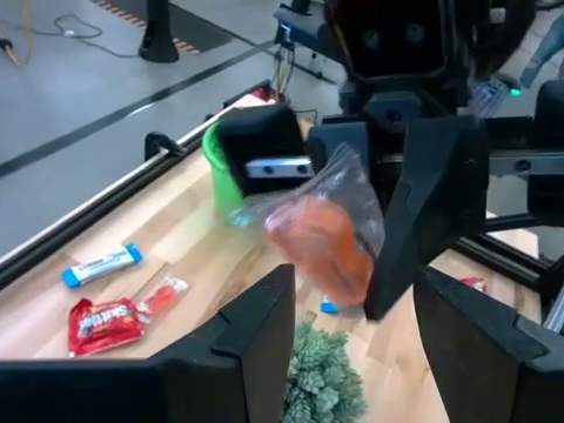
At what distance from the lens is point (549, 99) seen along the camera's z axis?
131 mm

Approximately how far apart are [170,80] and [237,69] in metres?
0.524

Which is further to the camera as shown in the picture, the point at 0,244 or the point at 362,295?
the point at 0,244

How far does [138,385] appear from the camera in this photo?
3.7 cm

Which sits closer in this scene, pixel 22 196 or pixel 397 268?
pixel 397 268

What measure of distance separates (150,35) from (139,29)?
402 millimetres

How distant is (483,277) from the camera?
2.223 ft

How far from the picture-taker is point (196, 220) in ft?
2.116

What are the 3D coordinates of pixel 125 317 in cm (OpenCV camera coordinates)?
(-19.3, 13.2, 49.1)

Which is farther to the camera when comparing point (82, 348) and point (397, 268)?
point (82, 348)

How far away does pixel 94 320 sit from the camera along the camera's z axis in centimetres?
48.1

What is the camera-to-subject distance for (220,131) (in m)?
0.197

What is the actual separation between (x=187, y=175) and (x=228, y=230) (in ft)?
0.477

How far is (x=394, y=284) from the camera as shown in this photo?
121 mm

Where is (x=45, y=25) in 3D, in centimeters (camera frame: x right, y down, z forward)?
(-154.4, -122.2, 266.5)

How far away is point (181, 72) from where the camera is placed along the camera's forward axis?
2648 mm

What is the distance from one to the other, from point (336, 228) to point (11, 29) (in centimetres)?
317.3

